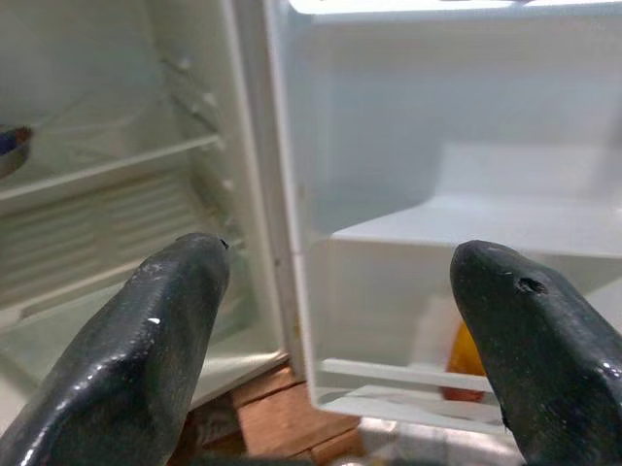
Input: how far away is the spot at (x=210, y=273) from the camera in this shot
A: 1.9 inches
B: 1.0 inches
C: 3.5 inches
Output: C
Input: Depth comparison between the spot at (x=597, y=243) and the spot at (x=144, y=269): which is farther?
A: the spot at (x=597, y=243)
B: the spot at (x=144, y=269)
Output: A
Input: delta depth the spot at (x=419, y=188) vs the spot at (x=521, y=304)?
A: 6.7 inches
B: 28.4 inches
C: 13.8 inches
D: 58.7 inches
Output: C
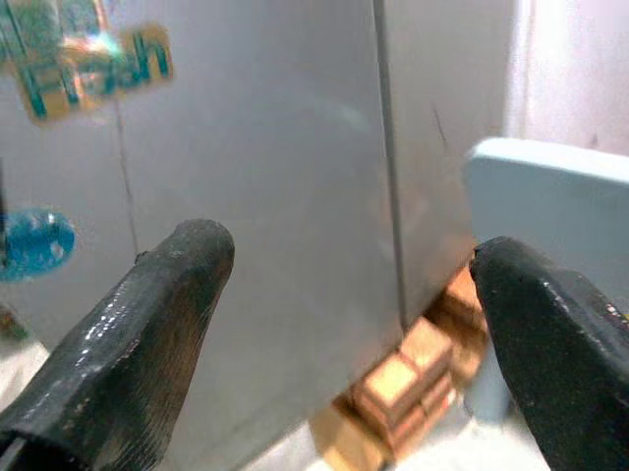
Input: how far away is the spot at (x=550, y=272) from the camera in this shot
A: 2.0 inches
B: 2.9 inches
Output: B
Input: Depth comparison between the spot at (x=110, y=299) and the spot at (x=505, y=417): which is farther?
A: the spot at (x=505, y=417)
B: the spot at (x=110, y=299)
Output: A
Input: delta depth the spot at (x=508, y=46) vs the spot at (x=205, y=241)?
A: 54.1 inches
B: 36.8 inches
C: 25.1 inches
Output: C
